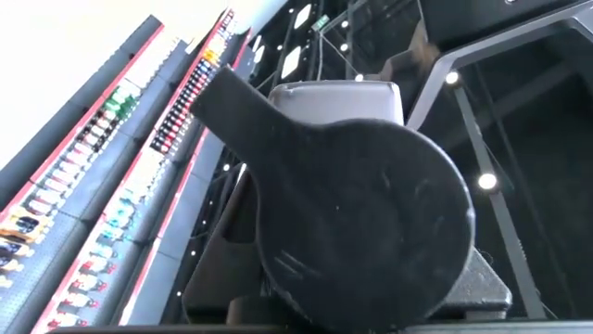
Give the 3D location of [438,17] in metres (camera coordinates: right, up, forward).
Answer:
(0.102, 0.106, 0.214)

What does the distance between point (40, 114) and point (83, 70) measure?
12.7 cm

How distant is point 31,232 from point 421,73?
2.289m

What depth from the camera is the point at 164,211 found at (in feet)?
8.285

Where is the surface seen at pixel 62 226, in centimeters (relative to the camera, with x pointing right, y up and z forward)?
(-150.2, -38.9, 192.9)

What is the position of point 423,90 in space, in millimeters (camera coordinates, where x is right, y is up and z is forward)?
(97, 57, 228)

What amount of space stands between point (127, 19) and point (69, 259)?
1.876 metres

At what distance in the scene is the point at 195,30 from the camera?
1.094 m

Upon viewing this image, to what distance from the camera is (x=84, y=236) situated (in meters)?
2.026

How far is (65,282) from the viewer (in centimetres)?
183.4

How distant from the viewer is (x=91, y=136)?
211.8 centimetres

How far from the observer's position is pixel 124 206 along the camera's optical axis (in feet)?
7.438

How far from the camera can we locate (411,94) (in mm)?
236

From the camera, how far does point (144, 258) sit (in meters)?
2.339

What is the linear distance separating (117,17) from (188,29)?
446 mm

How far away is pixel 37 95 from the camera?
19.34 inches
